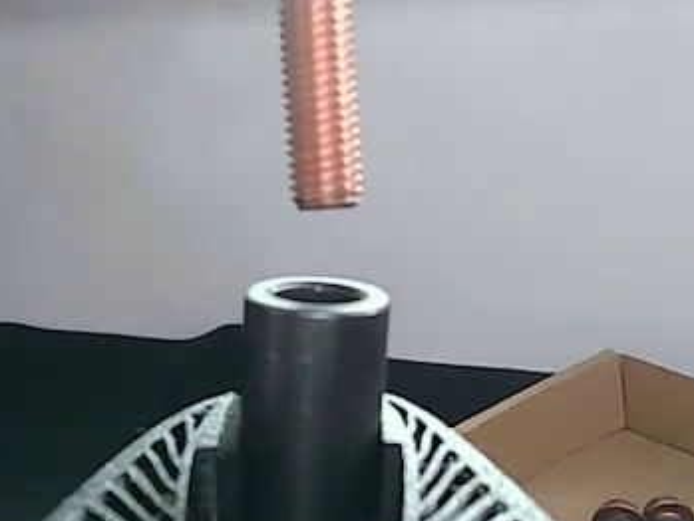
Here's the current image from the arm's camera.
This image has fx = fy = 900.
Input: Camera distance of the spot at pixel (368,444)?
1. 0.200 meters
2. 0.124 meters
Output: 2
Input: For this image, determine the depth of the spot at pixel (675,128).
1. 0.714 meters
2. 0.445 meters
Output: 2
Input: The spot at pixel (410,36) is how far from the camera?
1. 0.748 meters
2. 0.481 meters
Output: 2
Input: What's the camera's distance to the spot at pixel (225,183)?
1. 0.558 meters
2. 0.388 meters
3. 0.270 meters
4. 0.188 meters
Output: 1
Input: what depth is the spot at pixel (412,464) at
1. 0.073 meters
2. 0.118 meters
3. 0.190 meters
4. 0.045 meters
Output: 2
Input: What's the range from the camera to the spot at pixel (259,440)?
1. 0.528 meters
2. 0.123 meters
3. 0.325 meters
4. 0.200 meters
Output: 2
